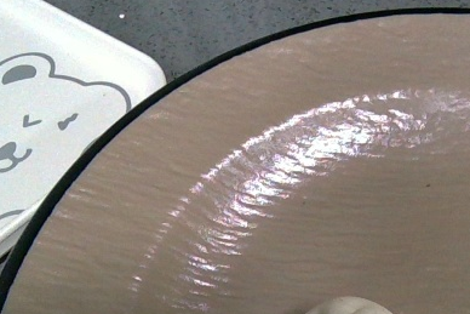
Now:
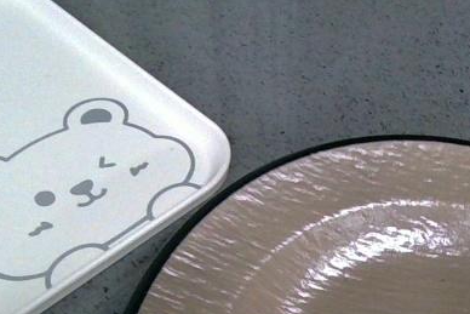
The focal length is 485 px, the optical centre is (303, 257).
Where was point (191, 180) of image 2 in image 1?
hidden
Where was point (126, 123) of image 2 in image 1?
[53, 75]
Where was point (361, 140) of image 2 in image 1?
[304, 28]
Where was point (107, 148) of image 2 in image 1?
[31, 105]
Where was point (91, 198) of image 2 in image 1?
[14, 161]
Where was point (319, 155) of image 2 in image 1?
[250, 54]
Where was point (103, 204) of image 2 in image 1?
[28, 165]
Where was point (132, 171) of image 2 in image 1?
[60, 125]
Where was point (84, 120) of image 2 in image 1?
[5, 80]
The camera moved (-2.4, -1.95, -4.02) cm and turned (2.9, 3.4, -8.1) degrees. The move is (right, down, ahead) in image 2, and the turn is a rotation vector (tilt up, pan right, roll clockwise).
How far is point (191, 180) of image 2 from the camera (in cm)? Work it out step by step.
Same point in image 1: hidden, so can't triangulate
Depth ≈ 25.4 cm
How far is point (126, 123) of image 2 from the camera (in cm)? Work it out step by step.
Same point in image 1: (53, 75)
Lens distortion: small
Corrected for the turn = (53, 75) rotated by (-2.9, -3.4, 8.1) degrees = (48, 62)
Parallax in x = 48 − 126 = -78 px
Pixels from centre = 48 − 303 = -255 px
Depth = (focal length × move right − pixels from centre × move ahead) / parallax = (485 × (-2.4) − (-255) × (-4.02)) / (-78) = (-1164 − 1025.1) / (-78) = -2189.1 / (-78) = 28.1 cm
